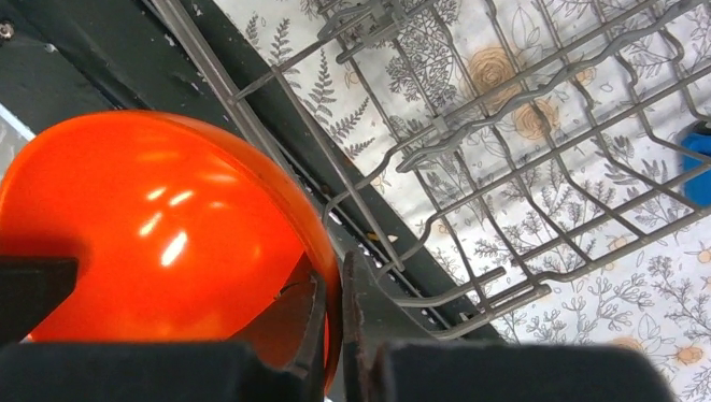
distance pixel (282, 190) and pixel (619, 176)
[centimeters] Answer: 29.6
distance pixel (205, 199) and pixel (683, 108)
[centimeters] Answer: 31.7
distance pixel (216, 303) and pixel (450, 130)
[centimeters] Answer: 20.6
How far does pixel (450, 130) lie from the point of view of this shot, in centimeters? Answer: 31.5
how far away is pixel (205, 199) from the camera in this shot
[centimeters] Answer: 15.4
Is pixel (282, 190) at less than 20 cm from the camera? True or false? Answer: True.
